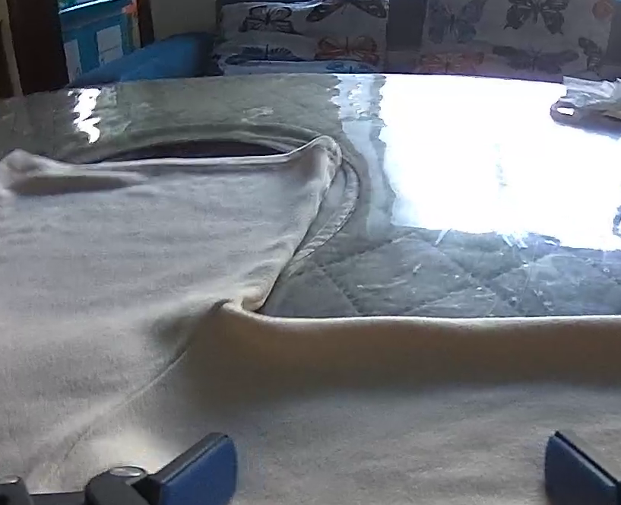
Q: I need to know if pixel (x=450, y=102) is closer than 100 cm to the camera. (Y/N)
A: Y.
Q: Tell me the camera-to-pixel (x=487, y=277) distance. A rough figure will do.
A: About 24 cm.
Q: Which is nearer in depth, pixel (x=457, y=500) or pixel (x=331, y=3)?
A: Pixel (x=457, y=500).
